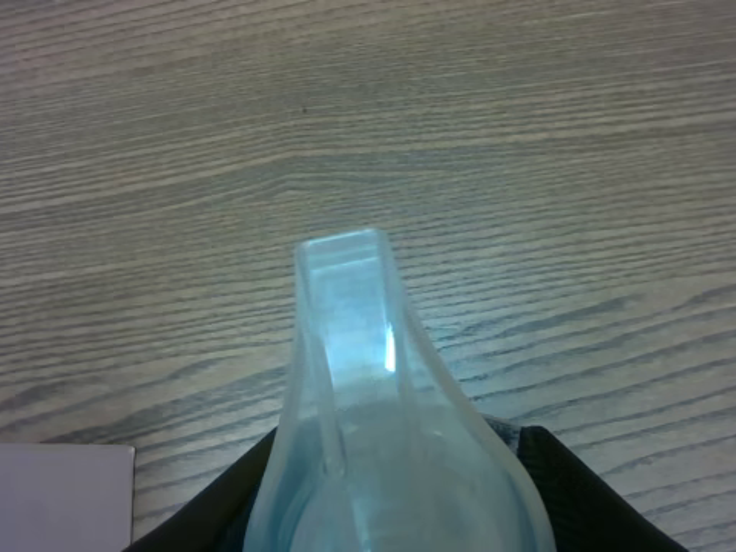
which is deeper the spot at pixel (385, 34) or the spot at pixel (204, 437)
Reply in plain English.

Comparing the spot at pixel (204, 437) and the spot at pixel (385, 34), the more distant object is the spot at pixel (385, 34).

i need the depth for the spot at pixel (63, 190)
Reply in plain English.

The scene depth at the spot at pixel (63, 190) is 27.4 centimetres.

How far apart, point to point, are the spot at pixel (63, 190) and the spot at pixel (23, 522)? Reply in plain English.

The real-world distance between the spot at pixel (63, 190) and the spot at pixel (23, 522) is approximately 15.9 centimetres.

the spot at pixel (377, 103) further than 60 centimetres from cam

No

